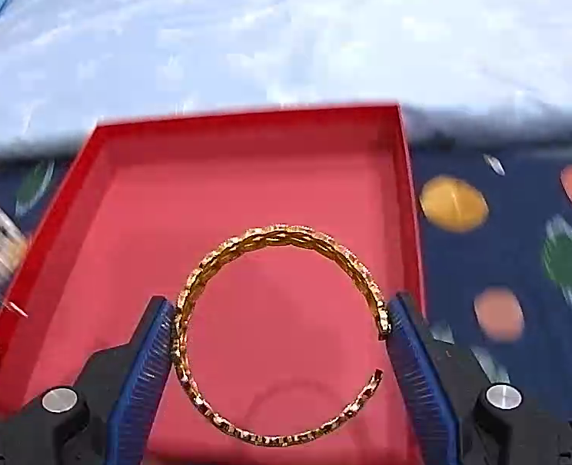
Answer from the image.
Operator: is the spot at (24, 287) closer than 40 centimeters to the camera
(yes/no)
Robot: Yes
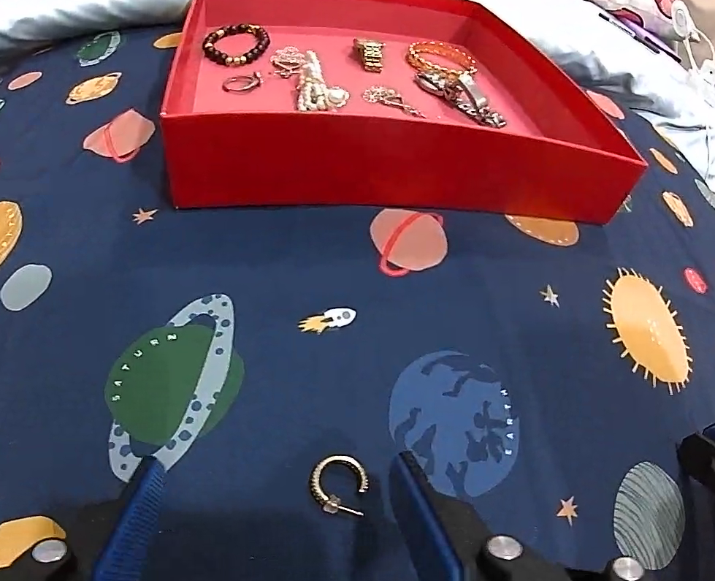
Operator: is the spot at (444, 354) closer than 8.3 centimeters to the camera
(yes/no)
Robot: No
